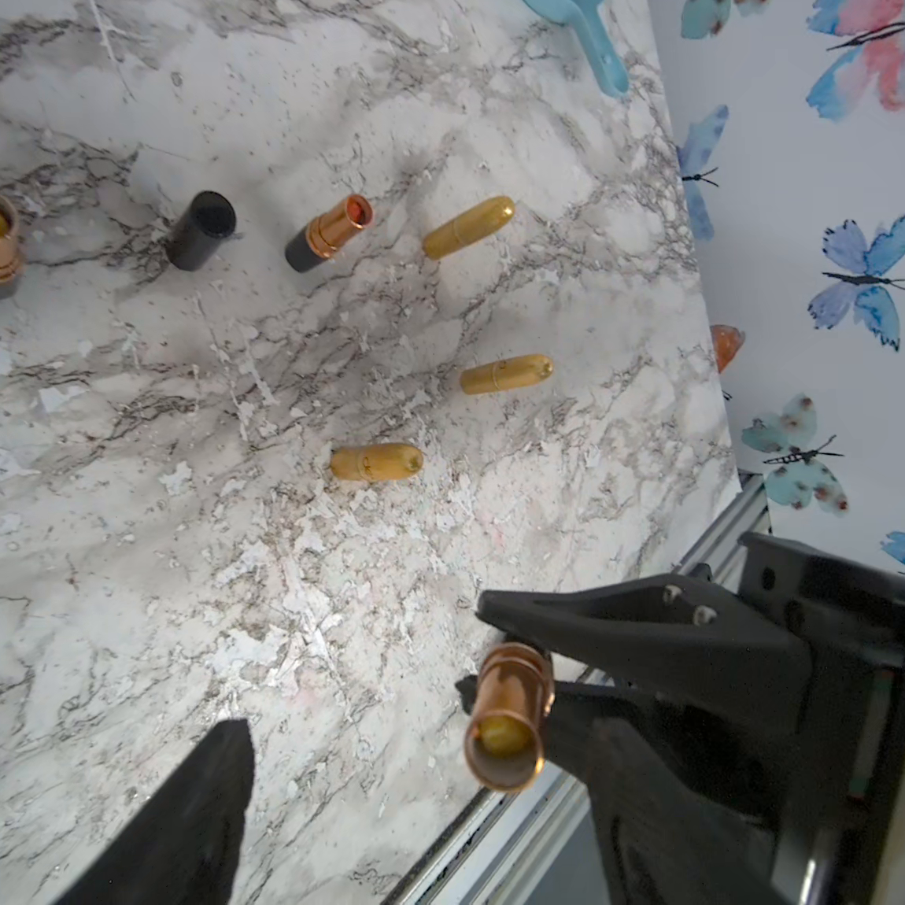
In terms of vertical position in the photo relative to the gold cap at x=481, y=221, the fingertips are further down.
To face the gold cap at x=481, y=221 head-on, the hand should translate 4.0 cm to the right and 5.4 cm up.
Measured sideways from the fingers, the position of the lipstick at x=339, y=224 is 3.8 cm to the left.
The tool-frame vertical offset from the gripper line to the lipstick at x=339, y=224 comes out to 6.0 cm up.
